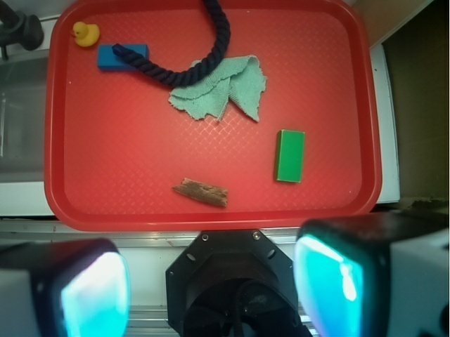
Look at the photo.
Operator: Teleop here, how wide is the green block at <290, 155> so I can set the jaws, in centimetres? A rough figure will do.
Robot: 3cm
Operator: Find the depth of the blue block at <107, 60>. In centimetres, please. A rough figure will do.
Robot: 28cm
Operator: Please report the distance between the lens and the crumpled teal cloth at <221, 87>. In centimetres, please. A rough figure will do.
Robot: 28cm
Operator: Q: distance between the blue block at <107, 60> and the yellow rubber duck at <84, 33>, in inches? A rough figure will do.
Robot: 2in
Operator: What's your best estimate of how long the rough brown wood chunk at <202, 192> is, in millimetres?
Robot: 63mm
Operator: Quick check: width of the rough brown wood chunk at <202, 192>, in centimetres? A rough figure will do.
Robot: 2cm
